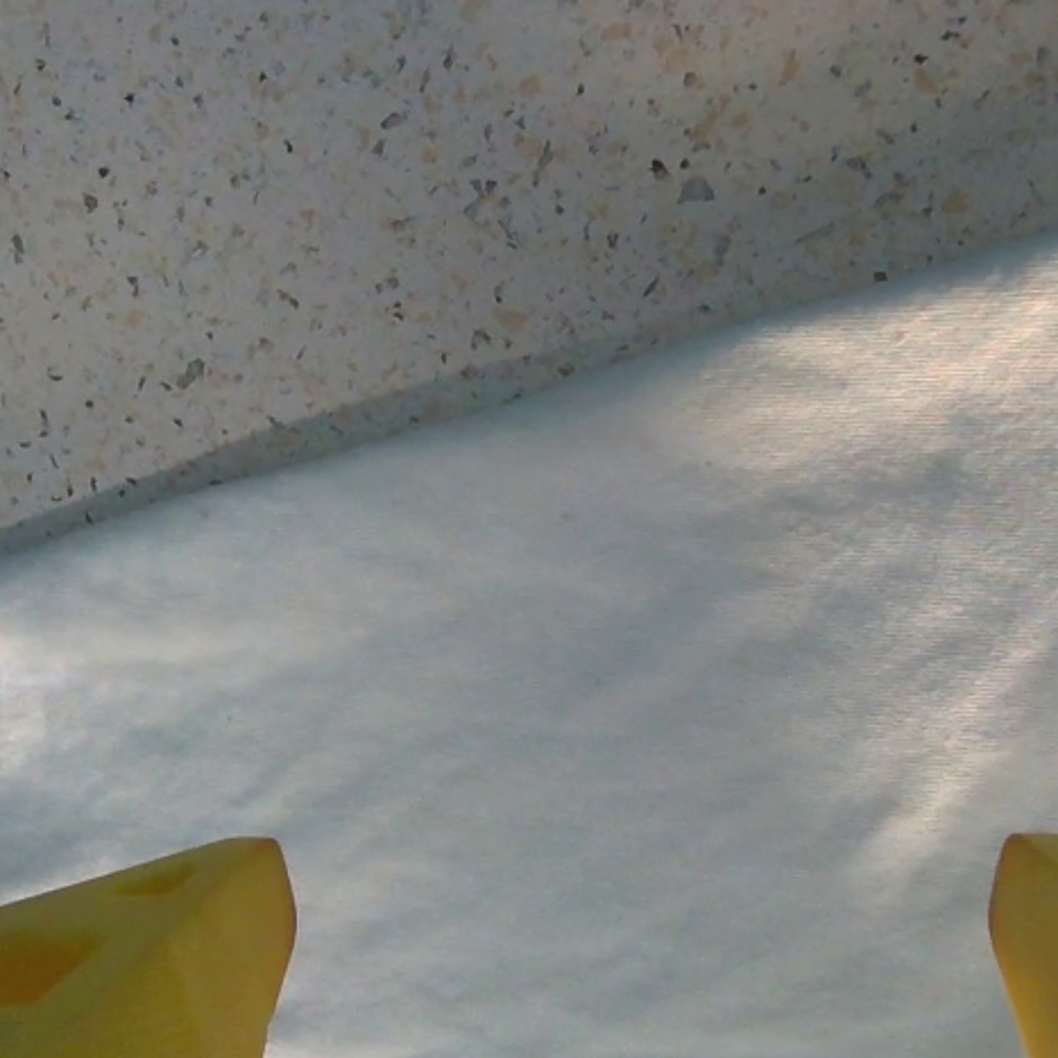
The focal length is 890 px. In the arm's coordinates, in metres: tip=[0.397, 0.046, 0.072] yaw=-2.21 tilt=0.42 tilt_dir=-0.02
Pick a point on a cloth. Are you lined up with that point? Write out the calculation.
Cloth: at (640, 696)
Where the gripper would land: (727, 717)
Offset right in the image ≈ -0.015 m
Offset up in the image ≈ 0.003 m
Image right, in the arm's axes = (cos(yaw), sin(yaw)) = (cos(-2.21), sin(-2.21)) = (-0.597, -0.803)
Image up, in the arm's axes = (-sin(yaw), cos(yaw)) = (0.803, -0.597)
Move = offset right · image right + offset up · image up = -0.015 · (-0.597, -0.803) + 0.003 · (0.803, -0.597) = (0.011, 0.010) m
Target = tip + move = (0.397, 0.046) + (0.011, 0.010) = (0.408, 0.056) m
Distance to move = √(0.011² + 0.010²) = 0.015 m
Lined up (within 0.02 m)? 0.015 < 0.02, so yes
